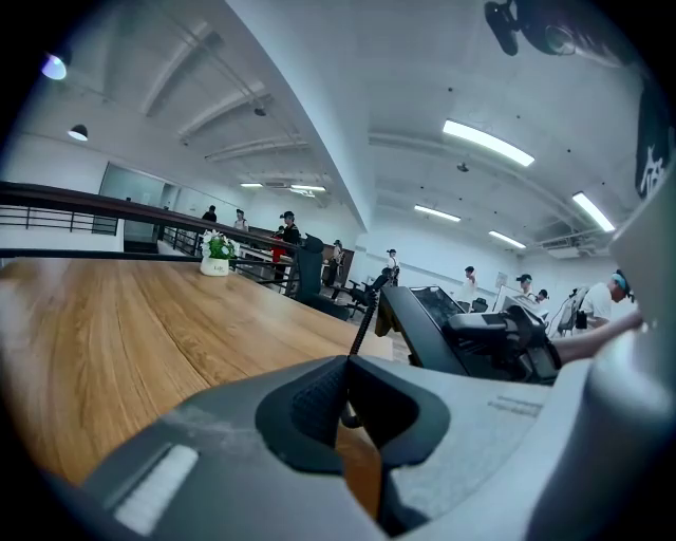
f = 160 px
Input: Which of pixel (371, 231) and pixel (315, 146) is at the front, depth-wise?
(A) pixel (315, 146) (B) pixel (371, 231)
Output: A
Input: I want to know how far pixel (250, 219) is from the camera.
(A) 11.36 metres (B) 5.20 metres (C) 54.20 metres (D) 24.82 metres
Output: B
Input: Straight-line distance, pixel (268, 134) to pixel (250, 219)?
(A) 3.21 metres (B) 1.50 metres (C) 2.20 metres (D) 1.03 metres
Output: A
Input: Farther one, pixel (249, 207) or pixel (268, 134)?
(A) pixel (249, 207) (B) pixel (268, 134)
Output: A
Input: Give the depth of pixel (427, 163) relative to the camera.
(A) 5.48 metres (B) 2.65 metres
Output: B
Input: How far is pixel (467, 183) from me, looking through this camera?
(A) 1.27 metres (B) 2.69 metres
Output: B
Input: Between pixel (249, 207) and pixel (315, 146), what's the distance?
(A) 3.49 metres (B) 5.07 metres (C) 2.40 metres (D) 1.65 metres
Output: B
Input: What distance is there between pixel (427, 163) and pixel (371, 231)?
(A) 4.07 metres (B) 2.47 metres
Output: B
